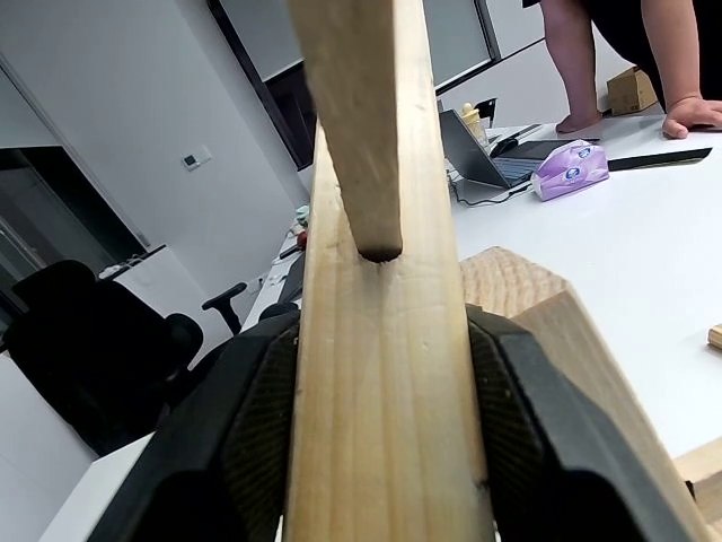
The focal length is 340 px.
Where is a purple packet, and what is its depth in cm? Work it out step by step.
Pixel: (575, 166)
Edges: (560, 147), (576, 188)
Size in the image = √((576 − 560)² + (188 − 147)²) = 44 px
Real size ≈ 8.7 cm
Distance from the camera = focal length × real size ÷ size in the image = 340 × 8.7 ÷ 44 = 67.2 cm
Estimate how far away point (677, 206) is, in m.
0.484
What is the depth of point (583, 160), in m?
0.643
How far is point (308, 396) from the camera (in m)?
0.077
